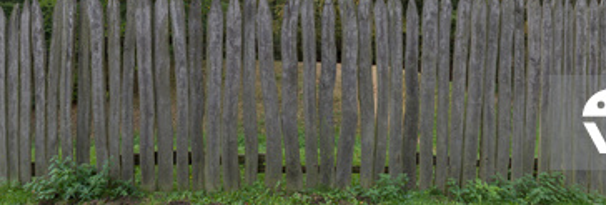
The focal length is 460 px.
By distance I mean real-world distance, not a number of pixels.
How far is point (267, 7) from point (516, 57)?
213 centimetres

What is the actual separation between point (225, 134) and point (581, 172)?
3120 mm

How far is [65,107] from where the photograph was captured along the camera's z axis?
3.81 metres

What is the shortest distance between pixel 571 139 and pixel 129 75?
388 centimetres

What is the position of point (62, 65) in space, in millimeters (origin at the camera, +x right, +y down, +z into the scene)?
(-2107, -323, 3906)

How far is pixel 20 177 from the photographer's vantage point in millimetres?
4118

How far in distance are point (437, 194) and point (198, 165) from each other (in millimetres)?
2045

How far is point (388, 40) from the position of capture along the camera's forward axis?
377 centimetres

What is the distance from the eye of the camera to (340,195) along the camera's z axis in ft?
12.5

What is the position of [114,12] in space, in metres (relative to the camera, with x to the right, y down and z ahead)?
(-1.60, -0.76, 3.75)

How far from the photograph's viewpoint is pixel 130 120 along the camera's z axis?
3932 mm

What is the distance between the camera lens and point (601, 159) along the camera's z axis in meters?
4.16

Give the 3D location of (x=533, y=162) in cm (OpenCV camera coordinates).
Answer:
(196, 50, 403)

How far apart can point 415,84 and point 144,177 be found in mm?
2445

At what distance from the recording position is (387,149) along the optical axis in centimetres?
417

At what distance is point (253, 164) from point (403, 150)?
50.8 inches

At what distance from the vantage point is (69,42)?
382cm

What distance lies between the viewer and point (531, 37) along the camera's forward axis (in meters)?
3.93
